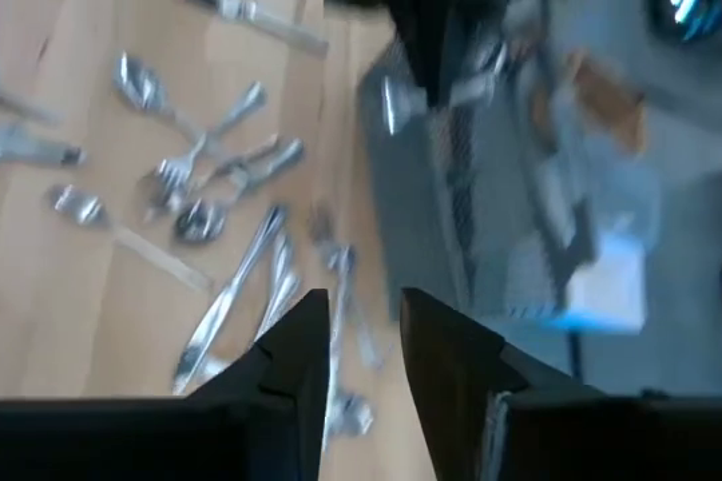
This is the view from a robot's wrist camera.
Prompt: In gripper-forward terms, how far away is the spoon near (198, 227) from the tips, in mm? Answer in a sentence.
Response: Looking down the gripper's axis, the fingertips are behind the spoon near (198, 227) by 310 millimeters.

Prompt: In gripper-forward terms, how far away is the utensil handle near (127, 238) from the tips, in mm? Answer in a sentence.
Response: Looking down the gripper's axis, the fingertips are behind the utensil handle near (127, 238) by 286 millimeters.

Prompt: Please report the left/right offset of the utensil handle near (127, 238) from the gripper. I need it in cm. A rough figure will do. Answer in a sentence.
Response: I need to move sideways to line up with the utensil handle near (127, 238), and the move is 20 centimeters to the left.

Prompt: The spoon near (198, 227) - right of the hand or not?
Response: No.

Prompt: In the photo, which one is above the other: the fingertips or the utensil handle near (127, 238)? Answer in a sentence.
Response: The utensil handle near (127, 238) appears above the fingertips in the photo.

